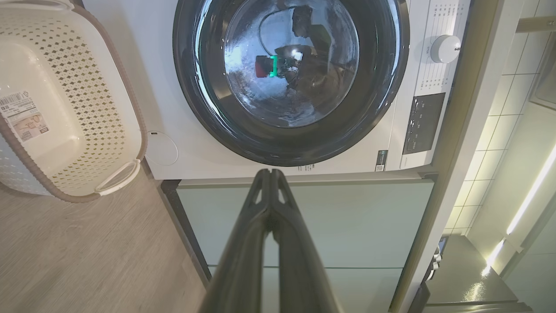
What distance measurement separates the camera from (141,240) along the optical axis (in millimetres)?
660

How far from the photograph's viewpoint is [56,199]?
41.8cm

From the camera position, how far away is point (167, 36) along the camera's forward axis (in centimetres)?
46.3

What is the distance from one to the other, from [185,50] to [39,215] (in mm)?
423

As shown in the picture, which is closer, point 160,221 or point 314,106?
point 314,106

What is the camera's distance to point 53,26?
339 mm

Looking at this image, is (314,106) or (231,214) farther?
(231,214)

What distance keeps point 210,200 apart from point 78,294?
36.9 centimetres

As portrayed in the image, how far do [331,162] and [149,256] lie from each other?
642mm

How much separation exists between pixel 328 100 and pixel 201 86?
290mm

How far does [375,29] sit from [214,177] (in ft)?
1.775

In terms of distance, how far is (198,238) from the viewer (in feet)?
2.698

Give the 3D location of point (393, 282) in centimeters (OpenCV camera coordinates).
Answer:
(45.0, 49.3, 85.4)

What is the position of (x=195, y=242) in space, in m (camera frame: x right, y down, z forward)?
(-0.322, 0.334, 0.851)

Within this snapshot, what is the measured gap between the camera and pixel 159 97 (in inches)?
21.14

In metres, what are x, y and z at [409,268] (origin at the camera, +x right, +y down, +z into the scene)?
(0.489, 0.418, 0.811)

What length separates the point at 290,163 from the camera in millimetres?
541

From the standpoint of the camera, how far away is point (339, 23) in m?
0.433

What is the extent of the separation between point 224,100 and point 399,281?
96.3 centimetres

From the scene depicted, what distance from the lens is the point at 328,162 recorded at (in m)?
0.572

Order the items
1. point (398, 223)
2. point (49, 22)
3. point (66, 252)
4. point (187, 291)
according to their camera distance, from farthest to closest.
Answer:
point (187, 291) > point (398, 223) > point (66, 252) > point (49, 22)

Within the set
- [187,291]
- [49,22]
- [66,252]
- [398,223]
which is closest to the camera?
[49,22]
